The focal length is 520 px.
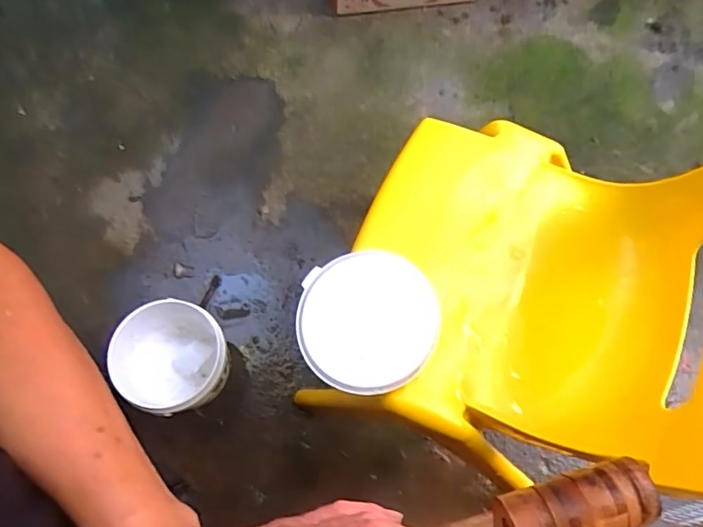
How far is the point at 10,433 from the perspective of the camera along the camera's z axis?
302 millimetres

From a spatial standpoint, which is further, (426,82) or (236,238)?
(426,82)

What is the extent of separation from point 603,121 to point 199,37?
0.679 m

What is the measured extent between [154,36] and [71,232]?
0.374 meters

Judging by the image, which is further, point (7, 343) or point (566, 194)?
point (566, 194)

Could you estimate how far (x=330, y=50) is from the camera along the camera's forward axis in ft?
2.870

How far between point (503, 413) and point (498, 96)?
59.6cm

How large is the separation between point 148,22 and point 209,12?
10.9cm

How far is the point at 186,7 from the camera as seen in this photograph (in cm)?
87.1

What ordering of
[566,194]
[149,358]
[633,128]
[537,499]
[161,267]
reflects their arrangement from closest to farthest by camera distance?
[537,499] < [566,194] < [149,358] < [161,267] < [633,128]

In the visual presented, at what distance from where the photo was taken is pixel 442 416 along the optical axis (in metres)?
0.434

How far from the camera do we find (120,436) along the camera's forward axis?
0.322 metres

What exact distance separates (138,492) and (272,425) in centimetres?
38.3

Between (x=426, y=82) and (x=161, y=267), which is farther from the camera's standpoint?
(x=426, y=82)

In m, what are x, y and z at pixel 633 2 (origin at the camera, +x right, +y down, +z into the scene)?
(0.497, -0.458, 0.915)

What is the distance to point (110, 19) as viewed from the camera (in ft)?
2.955

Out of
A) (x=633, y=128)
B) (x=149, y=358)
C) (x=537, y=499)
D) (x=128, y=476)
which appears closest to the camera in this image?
(x=537, y=499)

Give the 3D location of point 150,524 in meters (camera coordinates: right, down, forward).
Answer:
(-0.112, 0.146, 0.291)

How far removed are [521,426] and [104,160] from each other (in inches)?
27.43

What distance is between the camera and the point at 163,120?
796mm

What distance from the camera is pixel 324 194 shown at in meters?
0.794

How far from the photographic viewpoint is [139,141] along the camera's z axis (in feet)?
2.608

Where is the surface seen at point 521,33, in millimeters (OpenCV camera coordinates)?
(290, -391, 886)
